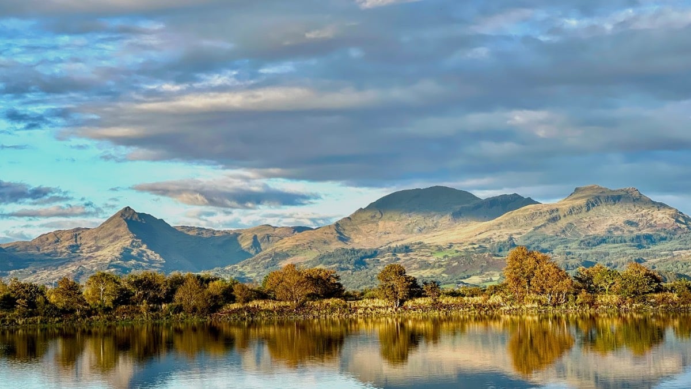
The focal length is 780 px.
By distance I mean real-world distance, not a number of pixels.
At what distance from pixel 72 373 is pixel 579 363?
153 ft

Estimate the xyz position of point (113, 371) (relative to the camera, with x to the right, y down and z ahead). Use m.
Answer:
(-22.02, 16.75, 74.12)

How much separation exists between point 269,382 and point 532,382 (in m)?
21.2

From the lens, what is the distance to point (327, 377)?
6706 cm

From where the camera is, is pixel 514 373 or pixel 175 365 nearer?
pixel 514 373

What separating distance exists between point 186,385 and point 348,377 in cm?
1341

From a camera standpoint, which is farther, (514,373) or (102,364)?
(102,364)

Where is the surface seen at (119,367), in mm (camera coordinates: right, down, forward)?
(-22013, 16882, 76188)

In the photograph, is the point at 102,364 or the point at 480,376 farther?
the point at 102,364

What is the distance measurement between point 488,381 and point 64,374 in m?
39.0

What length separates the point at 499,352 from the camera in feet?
257

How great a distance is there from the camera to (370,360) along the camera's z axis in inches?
3007

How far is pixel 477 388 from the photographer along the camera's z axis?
193 ft

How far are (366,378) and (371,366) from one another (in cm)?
667

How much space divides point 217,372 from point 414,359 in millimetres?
18916

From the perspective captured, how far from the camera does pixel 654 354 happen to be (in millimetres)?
73188

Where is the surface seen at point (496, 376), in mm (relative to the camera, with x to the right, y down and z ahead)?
(12344, 14870, 64125)

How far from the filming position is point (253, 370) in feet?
236

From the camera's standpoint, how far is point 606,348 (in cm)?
7812

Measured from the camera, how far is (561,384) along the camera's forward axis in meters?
59.0

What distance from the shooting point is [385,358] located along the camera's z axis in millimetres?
76938
